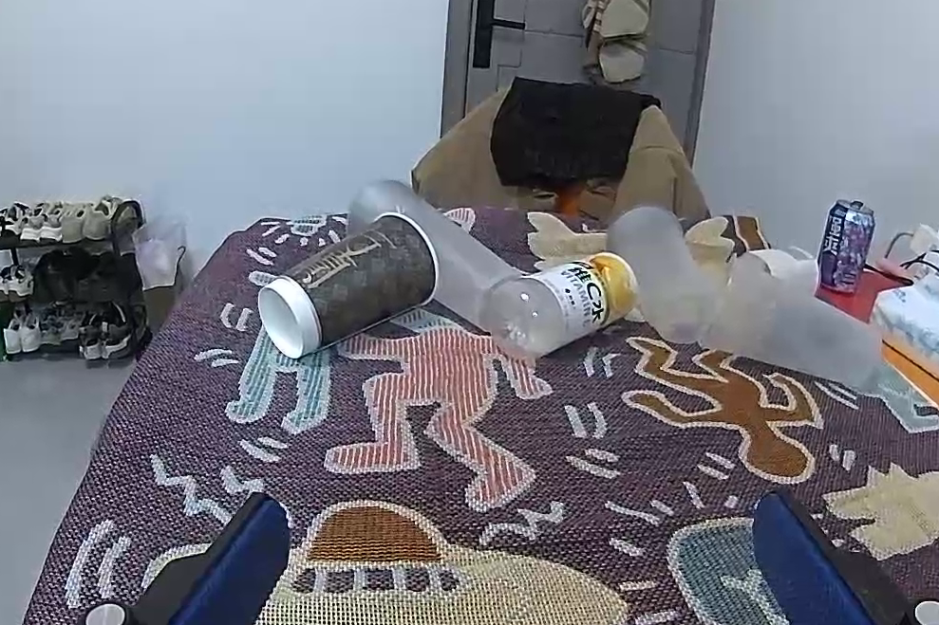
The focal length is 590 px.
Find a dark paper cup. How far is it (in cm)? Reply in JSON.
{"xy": [367, 279], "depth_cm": 44.3}
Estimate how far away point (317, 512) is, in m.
0.297
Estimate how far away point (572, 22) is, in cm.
169.8
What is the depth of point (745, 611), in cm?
25.7
